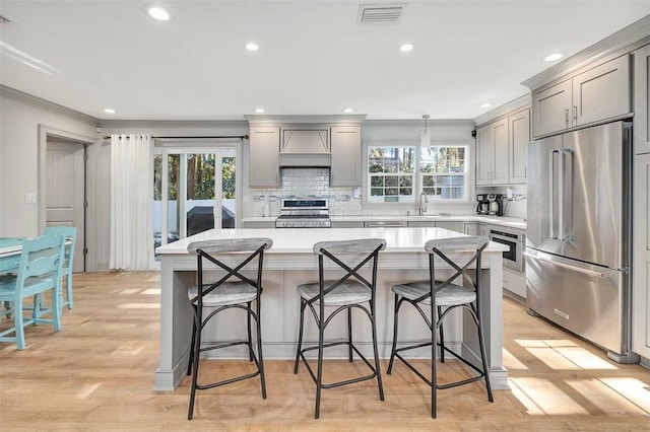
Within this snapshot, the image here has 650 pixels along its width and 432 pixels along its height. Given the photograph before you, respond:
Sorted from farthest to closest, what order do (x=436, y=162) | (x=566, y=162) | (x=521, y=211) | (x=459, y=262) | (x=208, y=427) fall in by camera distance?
(x=436, y=162) → (x=521, y=211) → (x=566, y=162) → (x=459, y=262) → (x=208, y=427)

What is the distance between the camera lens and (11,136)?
3.82m

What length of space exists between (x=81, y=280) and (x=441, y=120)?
6040 mm

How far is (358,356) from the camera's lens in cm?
243

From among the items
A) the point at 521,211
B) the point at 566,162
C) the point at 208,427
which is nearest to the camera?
the point at 208,427

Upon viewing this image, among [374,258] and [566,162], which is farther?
[566,162]

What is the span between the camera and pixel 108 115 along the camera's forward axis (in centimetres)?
495

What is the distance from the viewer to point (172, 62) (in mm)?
2992

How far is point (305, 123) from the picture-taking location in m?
4.93

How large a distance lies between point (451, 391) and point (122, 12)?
130 inches

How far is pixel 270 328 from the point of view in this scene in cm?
238

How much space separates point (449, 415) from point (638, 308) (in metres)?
1.68

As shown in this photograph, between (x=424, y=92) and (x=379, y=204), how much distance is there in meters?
1.98

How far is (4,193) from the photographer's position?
375cm

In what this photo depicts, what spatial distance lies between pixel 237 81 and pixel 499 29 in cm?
248

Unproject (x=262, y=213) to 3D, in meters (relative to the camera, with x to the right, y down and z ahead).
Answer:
(-1.02, -0.04, 5.30)

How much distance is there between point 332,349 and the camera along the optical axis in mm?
2418

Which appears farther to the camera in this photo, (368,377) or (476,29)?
(476,29)

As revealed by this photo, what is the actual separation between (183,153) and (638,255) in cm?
572

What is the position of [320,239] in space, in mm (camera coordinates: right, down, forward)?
(-33, 172, 2332)

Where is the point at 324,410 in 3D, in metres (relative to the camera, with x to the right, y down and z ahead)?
(0.00, 1.10, 1.83)

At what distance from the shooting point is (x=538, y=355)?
2.52 metres
